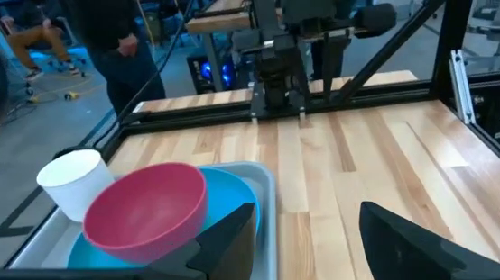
The gripper tips — how far from the bowl at (146, 214), in centimeters?
36.9
